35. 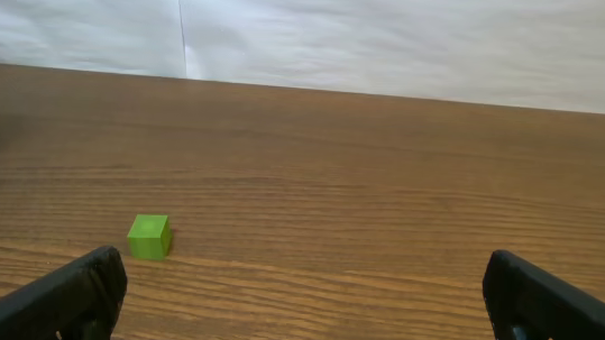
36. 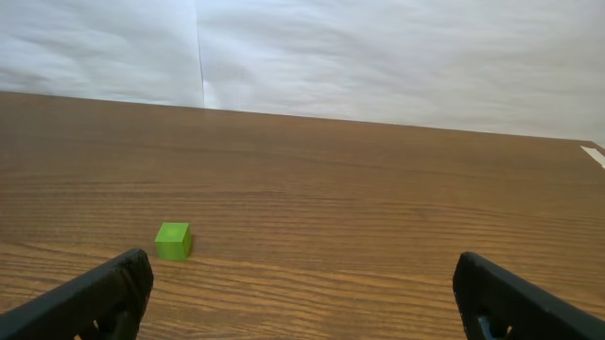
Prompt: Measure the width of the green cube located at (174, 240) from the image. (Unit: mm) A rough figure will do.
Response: Around 35 millimeters.

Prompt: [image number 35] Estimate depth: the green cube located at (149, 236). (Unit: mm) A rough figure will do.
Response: Around 299 millimeters.

